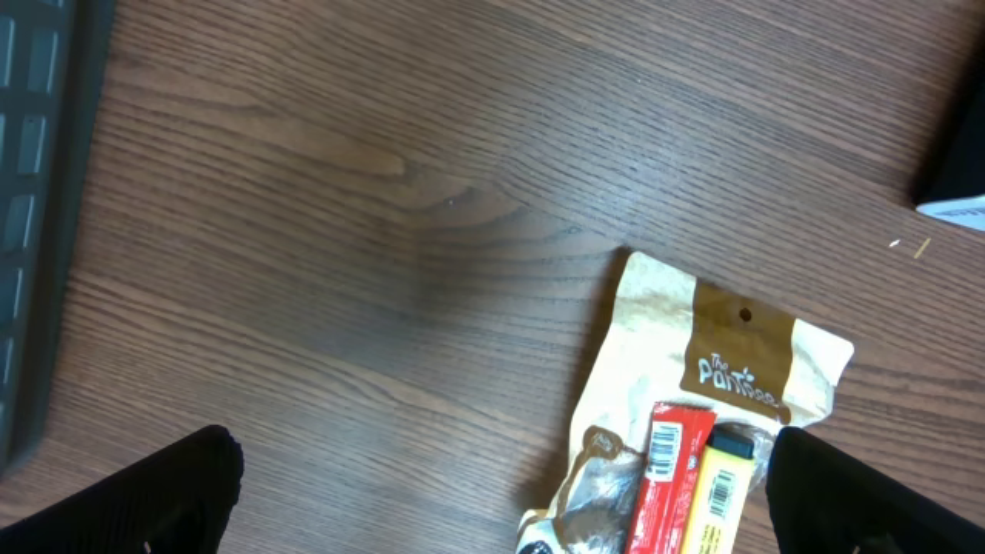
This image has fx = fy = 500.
I want to know the distance between the gripper fingertips and the snack bag at (705, 351). No need to be exact. Answer in a sentence. Answer: The fingertips are 0.20 metres from the snack bag at (705, 351).
